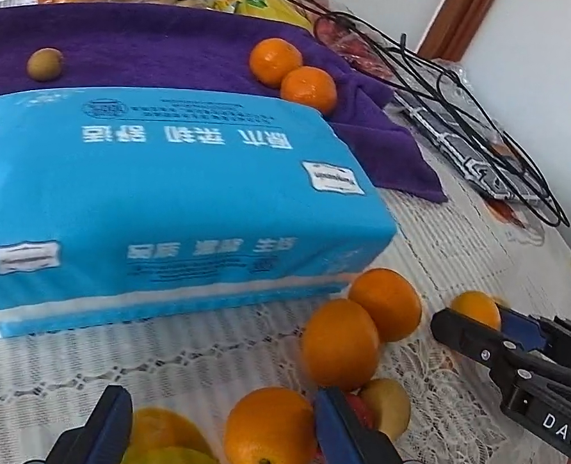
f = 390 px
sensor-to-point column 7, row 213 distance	3.5 inches
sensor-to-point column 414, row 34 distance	25.2 inches
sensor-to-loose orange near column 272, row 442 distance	4.2 inches
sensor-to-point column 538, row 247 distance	14.0 inches
